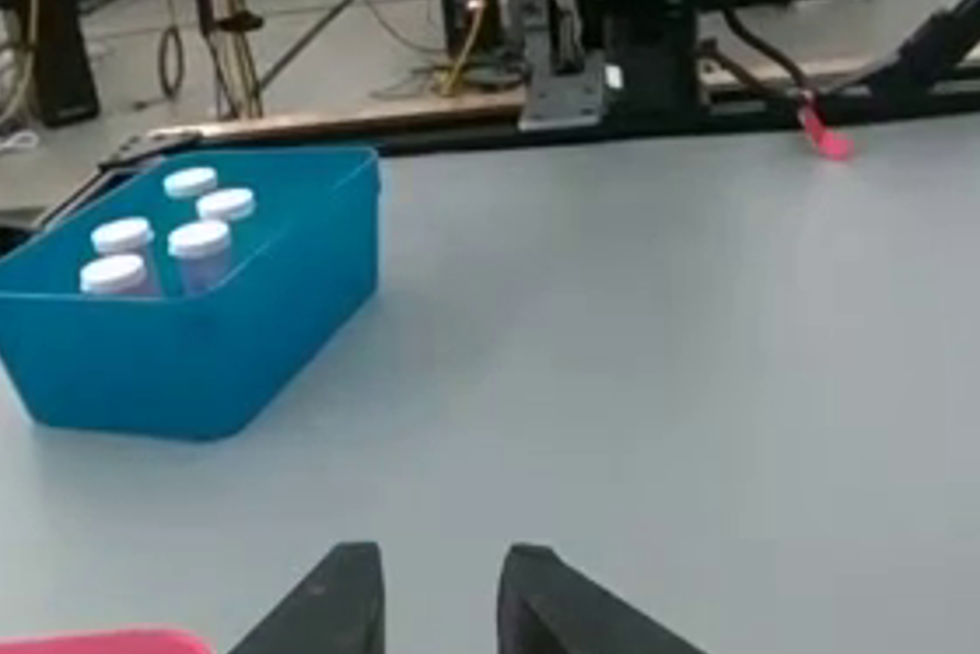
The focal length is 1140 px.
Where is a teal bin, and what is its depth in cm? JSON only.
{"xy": [131, 365], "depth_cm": 48.4}
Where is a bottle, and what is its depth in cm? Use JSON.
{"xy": [201, 243], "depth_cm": 51.6}
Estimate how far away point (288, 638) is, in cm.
8.3
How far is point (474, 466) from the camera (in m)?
0.427
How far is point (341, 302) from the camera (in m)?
0.552
